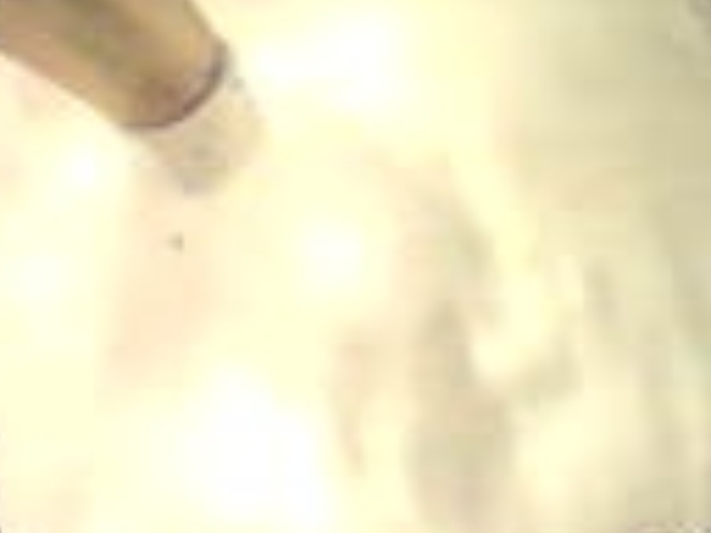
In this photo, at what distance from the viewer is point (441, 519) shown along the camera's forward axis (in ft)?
0.813

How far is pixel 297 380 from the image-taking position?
271 mm

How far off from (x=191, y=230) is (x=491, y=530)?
0.292 metres

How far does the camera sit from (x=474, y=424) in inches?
10.24

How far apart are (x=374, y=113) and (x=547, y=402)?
213 mm

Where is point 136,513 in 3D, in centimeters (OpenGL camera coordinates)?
(-16.9, -18.8, -25.5)

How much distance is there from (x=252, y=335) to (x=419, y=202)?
0.139 m

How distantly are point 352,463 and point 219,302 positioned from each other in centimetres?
14.4

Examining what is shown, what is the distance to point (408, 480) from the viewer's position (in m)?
0.254

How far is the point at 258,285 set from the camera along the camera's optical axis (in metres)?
0.285

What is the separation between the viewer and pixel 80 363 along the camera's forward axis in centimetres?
28.4

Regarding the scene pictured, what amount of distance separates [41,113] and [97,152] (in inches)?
3.63

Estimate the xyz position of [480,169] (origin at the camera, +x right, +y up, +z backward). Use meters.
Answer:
(0.081, 0.066, -0.292)

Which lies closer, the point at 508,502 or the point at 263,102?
the point at 508,502

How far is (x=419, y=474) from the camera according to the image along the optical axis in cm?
25.5

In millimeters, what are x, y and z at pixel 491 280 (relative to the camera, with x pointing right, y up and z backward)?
(85, -5, -278)

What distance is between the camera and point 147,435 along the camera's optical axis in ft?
0.882

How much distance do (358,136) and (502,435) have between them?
0.212m

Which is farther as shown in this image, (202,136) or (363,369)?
(202,136)

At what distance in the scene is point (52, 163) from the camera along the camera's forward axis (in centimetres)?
32.1

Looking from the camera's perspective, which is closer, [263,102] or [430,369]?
[430,369]
